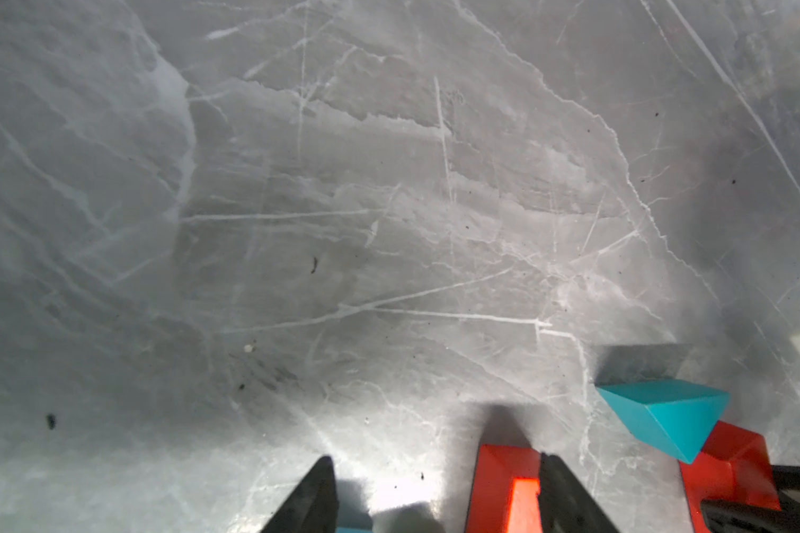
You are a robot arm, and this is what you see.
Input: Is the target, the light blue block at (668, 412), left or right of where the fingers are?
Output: right
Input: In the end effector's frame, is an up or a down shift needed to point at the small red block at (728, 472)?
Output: down
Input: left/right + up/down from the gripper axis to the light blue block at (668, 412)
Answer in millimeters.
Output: 97 millimeters right and 35 millimeters down
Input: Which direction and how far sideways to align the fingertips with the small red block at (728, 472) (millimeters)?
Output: 134 millimeters right
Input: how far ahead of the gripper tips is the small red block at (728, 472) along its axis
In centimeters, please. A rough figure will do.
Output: ~5 centimeters
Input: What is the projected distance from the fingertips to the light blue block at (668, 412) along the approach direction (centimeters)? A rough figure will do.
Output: ~5 centimeters
